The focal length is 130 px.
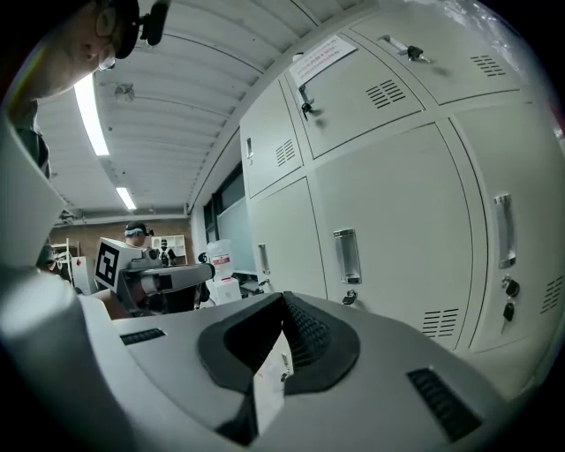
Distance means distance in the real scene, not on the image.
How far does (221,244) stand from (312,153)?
148.1cm

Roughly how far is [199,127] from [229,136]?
1.483 ft

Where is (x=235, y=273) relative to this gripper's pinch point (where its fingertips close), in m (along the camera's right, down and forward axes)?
(-1.008, 0.897, 2.546)

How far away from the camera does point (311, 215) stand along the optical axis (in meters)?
0.314

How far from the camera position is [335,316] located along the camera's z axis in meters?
0.063

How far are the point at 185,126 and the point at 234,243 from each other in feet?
6.524

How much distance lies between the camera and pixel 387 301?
19.6 cm

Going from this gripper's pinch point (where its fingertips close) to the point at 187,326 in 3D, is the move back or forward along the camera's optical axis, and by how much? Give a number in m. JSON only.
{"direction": "back", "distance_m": 0.061}

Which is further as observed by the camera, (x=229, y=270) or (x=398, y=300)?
(x=229, y=270)

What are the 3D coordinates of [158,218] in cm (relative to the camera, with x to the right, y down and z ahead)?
(-385.9, -29.7, 324.7)

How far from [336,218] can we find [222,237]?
2.840m

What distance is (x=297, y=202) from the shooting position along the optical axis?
0.340 m

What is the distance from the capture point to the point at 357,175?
23.0 centimetres

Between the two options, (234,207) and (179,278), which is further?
(234,207)

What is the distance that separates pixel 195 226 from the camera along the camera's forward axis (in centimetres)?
337.7

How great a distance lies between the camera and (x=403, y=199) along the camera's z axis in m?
0.178

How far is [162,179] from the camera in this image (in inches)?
86.39

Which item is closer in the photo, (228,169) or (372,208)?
(372,208)

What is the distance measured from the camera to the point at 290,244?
0.368m

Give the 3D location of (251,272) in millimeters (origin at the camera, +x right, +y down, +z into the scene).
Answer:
(-509, 697, 2021)

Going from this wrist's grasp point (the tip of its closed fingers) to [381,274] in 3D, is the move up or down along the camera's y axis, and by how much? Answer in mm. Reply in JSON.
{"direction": "down", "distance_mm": 33}

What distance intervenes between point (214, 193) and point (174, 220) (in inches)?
80.65

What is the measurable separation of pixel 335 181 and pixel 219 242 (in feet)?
5.020

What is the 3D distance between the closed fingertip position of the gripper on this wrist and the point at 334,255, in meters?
0.207

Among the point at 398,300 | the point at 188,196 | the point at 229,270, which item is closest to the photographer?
the point at 398,300

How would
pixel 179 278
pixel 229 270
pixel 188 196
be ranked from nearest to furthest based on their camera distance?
pixel 179 278, pixel 229 270, pixel 188 196

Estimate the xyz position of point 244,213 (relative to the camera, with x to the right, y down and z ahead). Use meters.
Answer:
(-0.613, -0.232, 2.030)
